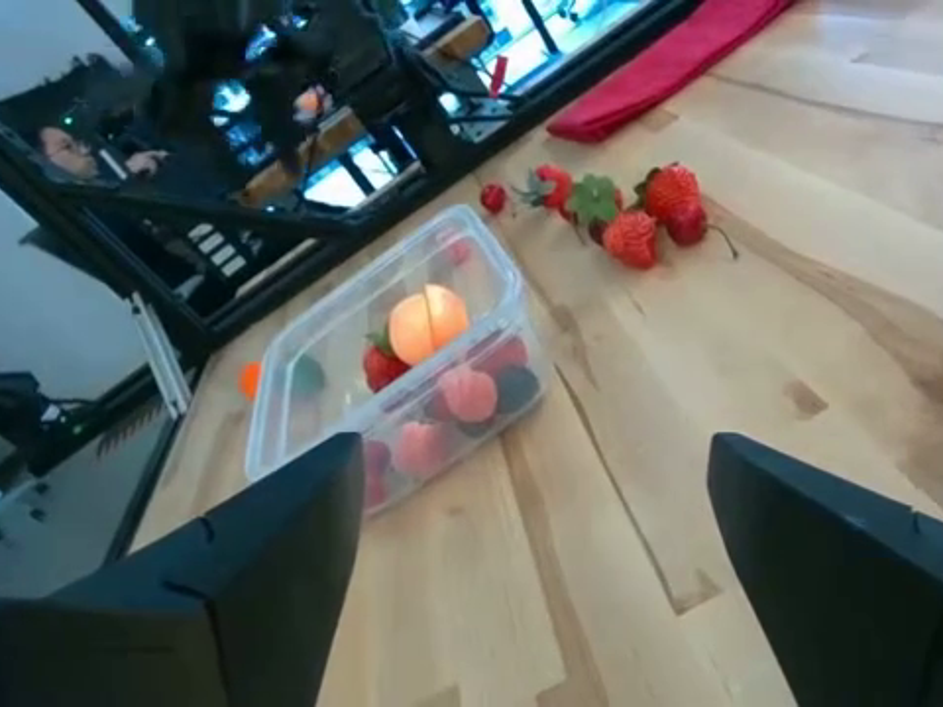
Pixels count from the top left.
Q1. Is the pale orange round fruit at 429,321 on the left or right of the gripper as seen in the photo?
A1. left

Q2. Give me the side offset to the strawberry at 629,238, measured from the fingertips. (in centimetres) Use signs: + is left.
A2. -6.4

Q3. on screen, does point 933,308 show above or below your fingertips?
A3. above

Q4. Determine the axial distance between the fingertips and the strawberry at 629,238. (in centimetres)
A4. 27.1

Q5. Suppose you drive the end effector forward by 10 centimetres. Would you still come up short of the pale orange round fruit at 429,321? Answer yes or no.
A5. yes

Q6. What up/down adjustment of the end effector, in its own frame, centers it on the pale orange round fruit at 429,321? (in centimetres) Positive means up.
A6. -6.0

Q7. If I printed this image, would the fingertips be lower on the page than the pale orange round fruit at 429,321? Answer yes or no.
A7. yes

